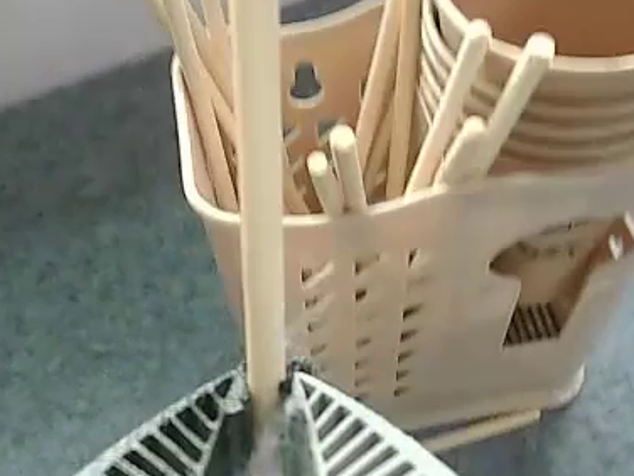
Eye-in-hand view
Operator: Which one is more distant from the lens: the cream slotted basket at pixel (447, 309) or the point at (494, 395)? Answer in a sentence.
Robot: The point at (494, 395) is deeper.
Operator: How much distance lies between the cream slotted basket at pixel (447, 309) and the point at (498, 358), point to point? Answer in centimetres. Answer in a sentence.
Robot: It comes to 5.0cm.
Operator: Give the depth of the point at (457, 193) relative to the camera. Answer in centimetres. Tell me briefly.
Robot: Close to 19.7cm.
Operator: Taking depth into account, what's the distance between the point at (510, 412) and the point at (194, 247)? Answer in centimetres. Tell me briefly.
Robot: 17.2cm or so.
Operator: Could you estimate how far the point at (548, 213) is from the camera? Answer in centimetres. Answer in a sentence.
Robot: Its depth is about 21.1cm.
